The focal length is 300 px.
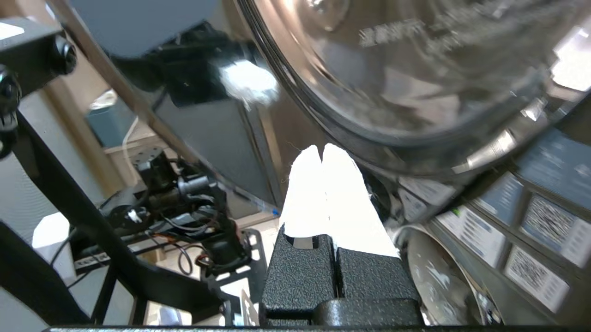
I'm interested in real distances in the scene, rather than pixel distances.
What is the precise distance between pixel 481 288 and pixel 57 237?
2.940 feet

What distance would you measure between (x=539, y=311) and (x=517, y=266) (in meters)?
0.090

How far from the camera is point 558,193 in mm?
467

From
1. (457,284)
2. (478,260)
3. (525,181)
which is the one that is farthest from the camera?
(457,284)

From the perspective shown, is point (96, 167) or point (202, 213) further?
point (96, 167)

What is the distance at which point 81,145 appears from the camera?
1169 mm

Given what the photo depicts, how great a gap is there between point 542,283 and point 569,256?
0.099 meters

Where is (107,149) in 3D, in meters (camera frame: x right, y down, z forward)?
(-0.788, -0.071, 1.232)

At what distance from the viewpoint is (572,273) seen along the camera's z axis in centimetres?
49.5

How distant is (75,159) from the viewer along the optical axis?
1155 millimetres

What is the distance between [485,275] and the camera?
689 millimetres

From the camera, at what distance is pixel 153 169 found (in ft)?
1.602

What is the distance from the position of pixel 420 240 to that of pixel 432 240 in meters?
0.059

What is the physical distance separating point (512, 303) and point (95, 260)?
2.778ft

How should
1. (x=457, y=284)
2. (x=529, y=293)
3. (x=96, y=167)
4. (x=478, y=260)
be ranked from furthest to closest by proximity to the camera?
(x=96, y=167) > (x=457, y=284) > (x=478, y=260) > (x=529, y=293)

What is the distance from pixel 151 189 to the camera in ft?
1.667

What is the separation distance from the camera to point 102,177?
1239 millimetres

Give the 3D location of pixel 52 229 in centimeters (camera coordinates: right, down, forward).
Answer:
(-42.2, 10.8, 51.1)

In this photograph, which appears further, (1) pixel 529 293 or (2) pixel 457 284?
(2) pixel 457 284

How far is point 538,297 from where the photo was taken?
57.5cm

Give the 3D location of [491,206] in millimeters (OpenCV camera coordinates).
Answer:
(387, 80, 599)

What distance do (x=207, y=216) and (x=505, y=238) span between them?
582 mm

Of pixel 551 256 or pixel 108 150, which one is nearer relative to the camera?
pixel 551 256
